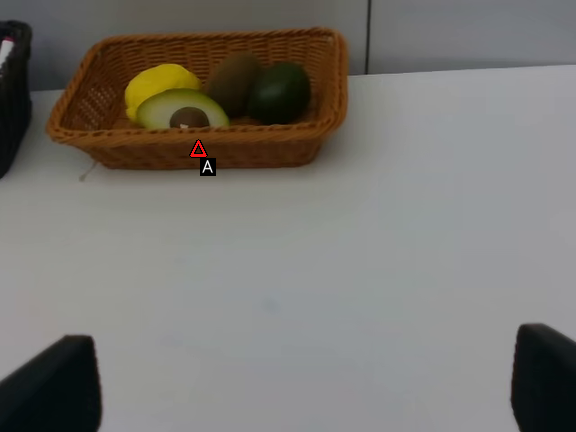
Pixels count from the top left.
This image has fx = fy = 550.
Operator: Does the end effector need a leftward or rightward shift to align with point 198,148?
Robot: left
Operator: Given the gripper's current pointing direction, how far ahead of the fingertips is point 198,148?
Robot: 41.3 cm
